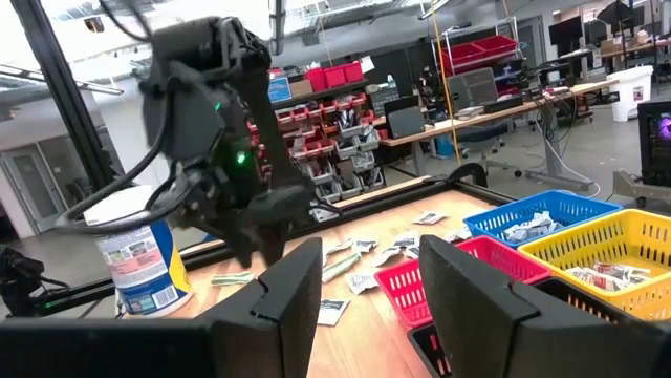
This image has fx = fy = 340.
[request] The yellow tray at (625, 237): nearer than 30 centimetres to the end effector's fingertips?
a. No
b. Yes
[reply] a. No
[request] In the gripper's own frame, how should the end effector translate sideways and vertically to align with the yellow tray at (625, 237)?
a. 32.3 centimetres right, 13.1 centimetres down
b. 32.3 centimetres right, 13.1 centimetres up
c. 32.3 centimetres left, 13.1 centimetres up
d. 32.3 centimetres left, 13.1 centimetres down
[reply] a. 32.3 centimetres right, 13.1 centimetres down
